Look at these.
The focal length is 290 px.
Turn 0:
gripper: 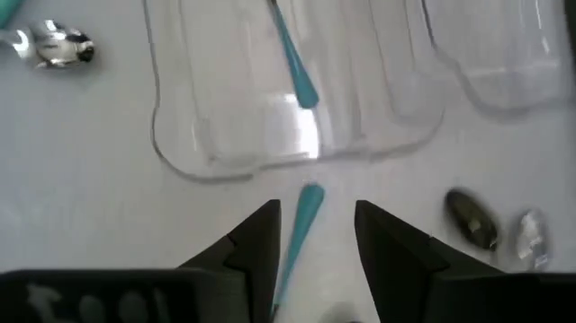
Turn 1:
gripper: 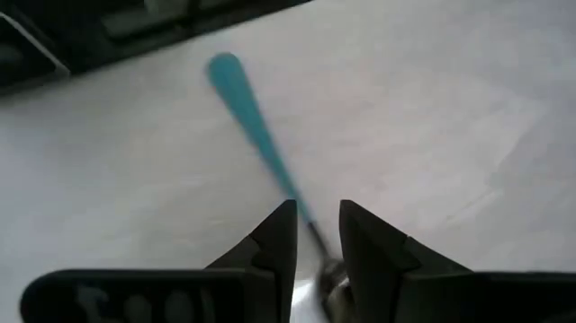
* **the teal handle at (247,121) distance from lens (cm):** 15.9
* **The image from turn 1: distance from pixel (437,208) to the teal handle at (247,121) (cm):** 12.3
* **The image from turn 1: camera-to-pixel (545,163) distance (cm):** 19.5
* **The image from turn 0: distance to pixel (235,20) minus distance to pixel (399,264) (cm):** 20.1
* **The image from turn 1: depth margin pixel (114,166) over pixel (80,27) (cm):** 2.2
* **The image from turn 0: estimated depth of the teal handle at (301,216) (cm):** 27.1
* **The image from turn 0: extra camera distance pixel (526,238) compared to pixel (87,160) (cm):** 5.4
